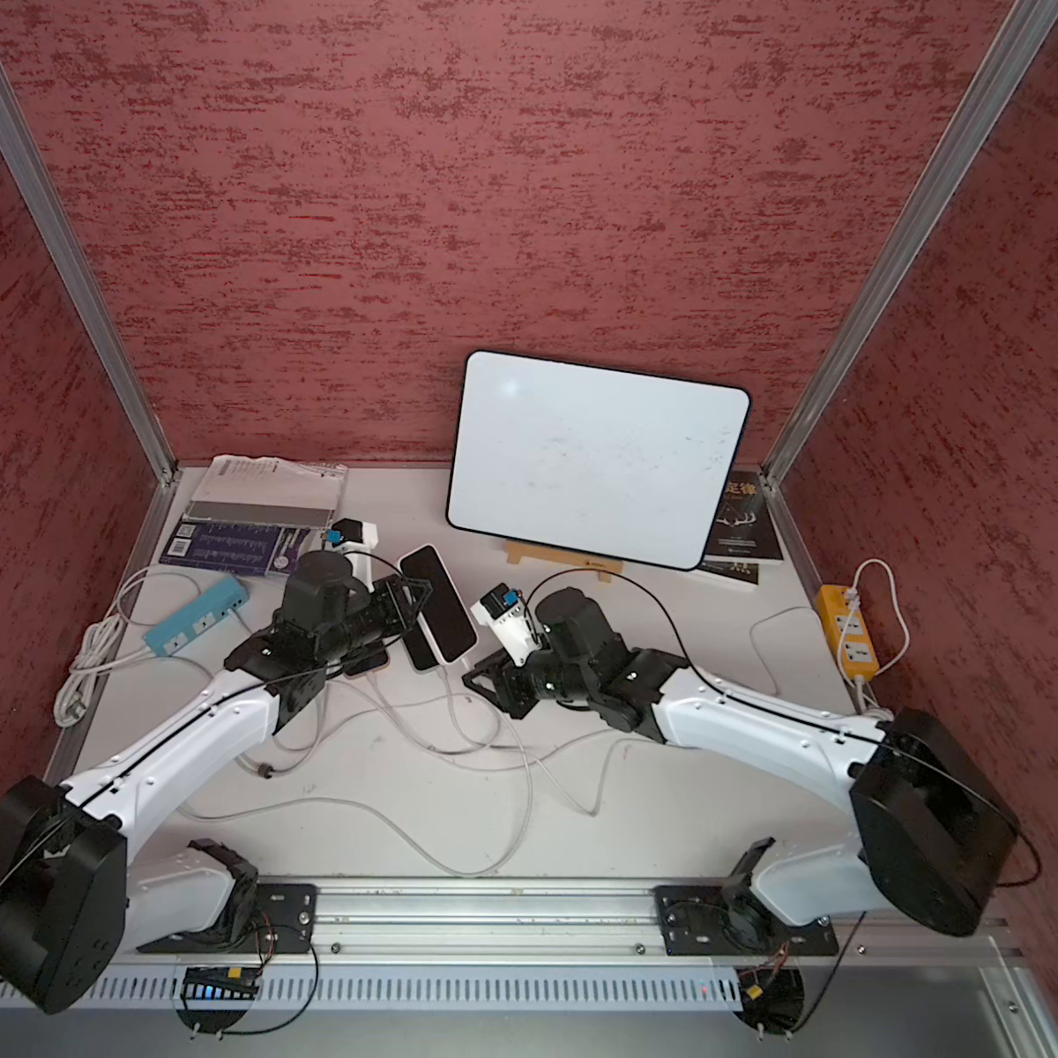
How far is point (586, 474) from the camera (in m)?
0.990
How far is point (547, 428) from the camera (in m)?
0.978
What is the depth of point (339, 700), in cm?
93.6
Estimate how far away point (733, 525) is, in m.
1.118
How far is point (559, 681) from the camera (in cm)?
71.1
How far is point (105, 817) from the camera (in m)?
0.431
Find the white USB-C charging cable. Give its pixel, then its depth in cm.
(523, 838), 79.9 cm
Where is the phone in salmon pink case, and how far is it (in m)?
(364, 661), 0.958 m
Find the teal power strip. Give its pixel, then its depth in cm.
(165, 638), 95.1 cm
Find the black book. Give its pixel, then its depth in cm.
(741, 540), 109.1 cm
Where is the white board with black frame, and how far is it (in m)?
(637, 467), 0.969 m
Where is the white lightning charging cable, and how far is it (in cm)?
(600, 793), 85.7 cm
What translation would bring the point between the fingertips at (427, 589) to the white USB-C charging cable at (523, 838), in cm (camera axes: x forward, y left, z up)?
-2.2, -12.1, -31.0
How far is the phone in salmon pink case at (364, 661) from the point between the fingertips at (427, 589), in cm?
20.8
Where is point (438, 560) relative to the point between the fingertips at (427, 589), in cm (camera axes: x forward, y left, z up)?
2.4, -1.5, 3.6
